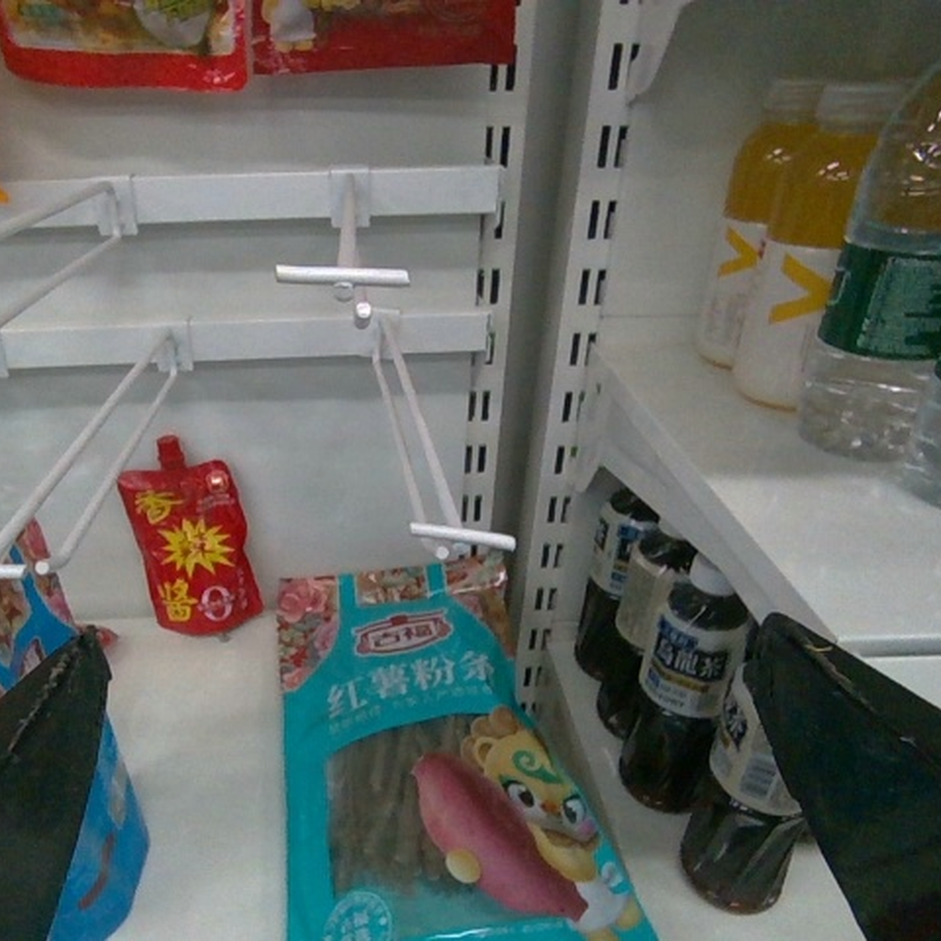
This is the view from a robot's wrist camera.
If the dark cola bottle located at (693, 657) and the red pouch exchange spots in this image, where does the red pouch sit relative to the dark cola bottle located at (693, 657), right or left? right
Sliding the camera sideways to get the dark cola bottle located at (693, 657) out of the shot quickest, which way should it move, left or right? left
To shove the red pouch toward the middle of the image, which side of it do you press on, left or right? left
